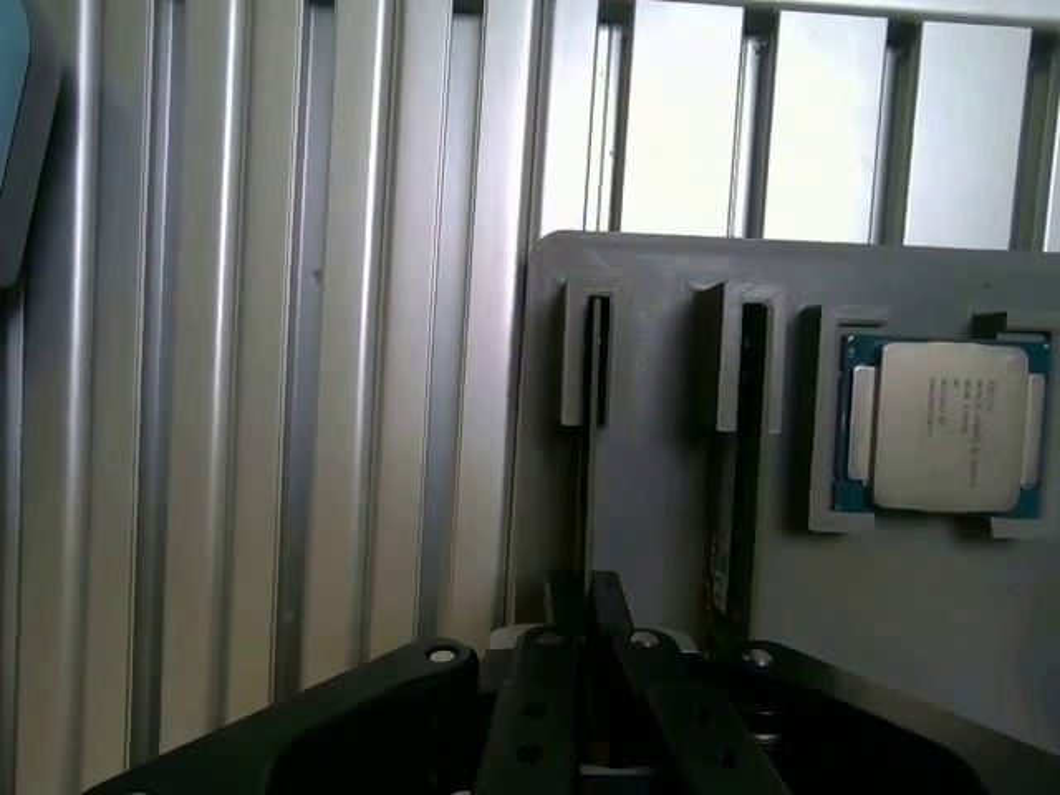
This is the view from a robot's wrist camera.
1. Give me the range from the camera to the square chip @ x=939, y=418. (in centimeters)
16.0
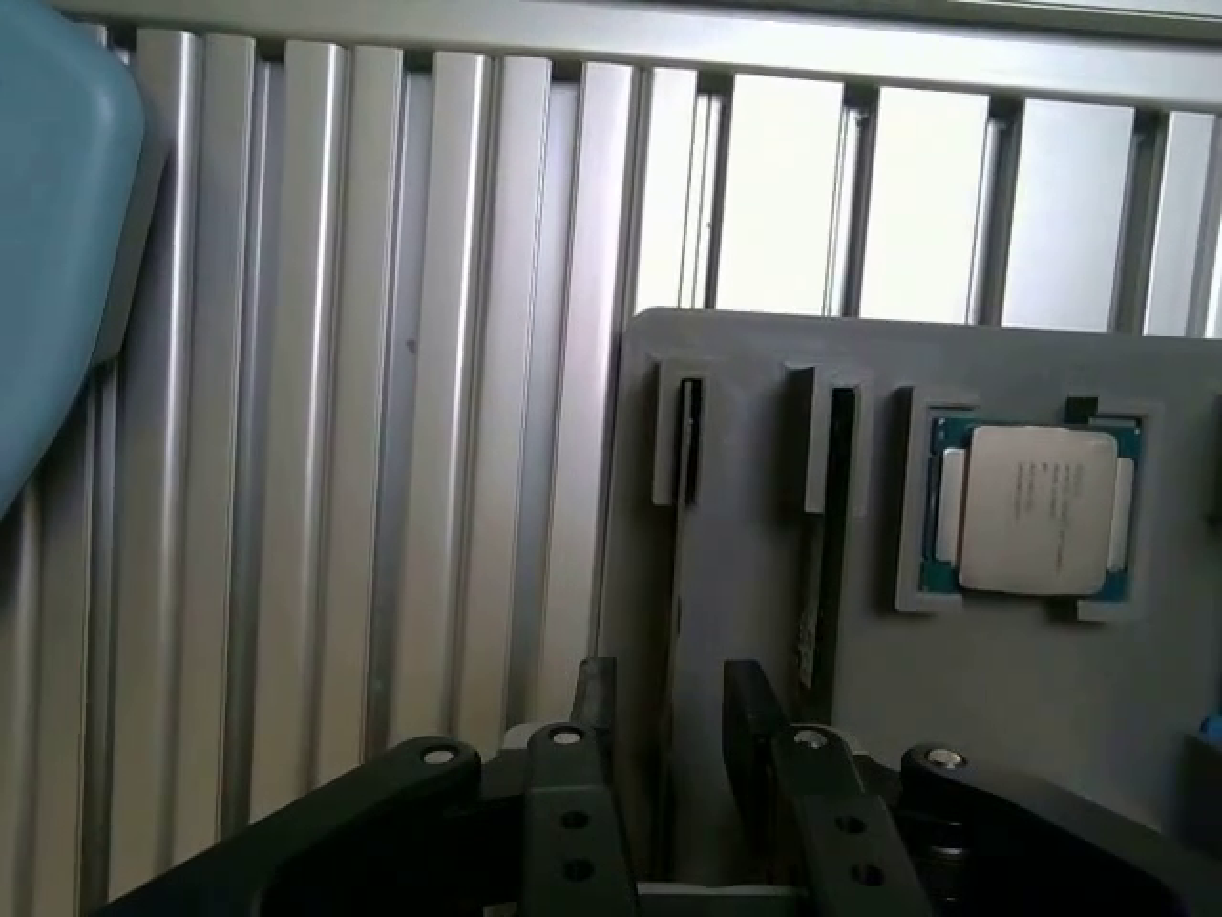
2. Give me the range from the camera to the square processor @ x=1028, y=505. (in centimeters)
18.7
